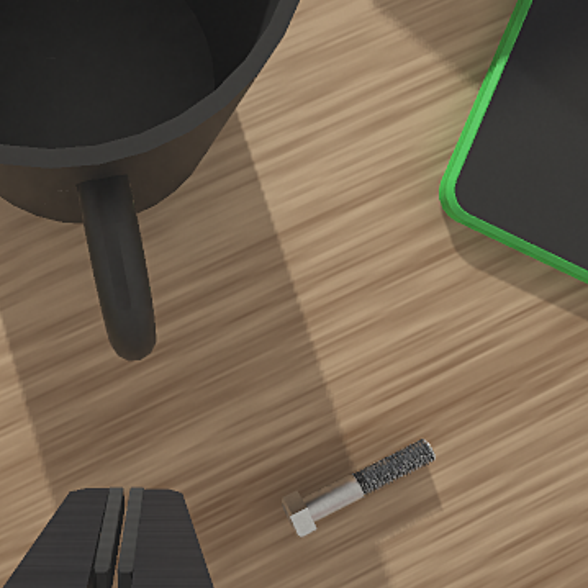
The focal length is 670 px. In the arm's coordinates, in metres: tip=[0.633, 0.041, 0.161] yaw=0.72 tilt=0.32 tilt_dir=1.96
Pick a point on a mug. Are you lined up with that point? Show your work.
Mug: pixel (49, 33)
Spot straight below the gripper: (124, 392)
Offset right in the image ≈ -0.023 m
Offset up in the image ≈ 0.108 m
Image right, in the arm's axes = (cos(yaw), sin(yaw)) = (cos(0.72), sin(0.72)) = (0.752, 0.659)
Image up, in the arm's axes = (-sin(yaw), cos(yaw)) = (-0.659, 0.752)
Move = offset right * image right + offset up * image up = -0.023 * (0.752, 0.659) + 0.108 * (-0.659, 0.752) = (-0.088, 0.066) m
Goal = tip + move = (0.633, 0.041) + (-0.088, 0.066) = (0.545, 0.107) m
Length of the move = sqrt((-0.088)^2 + 0.066^2) = 0.110 m
Lined up (within 0.02 m)? 0.110 >= 0.02, so no
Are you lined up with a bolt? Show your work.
Bolt: pixel (354, 487)
Spot straight below the gripper: (124, 392)
Offset right in the image ≈ 0.070 m
Offset up in the image ≈ -0.028 m
Image right, in the arm's axes = (cos(yaw), sin(yaw)) = (cos(0.72), sin(0.72)) = (0.752, 0.659)
Image up, in the arm's axes = (-sin(yaw), cos(yaw)) = (-0.659, 0.752)
Move = offset right * image right + offset up * image up = 0.070 * (0.752, 0.659) + (-0.028) * (-0.659, 0.752) = (0.071, 0.025) m
Goal = tip + move = (0.633, 0.041) + (0.071, 0.025) = (0.704, 0.066) m
Length of the move = sqrt(0.071^2 + 0.025^2) = 0.075 m
Lined up (within 0.02 m)? 0.075 >= 0.02, so no
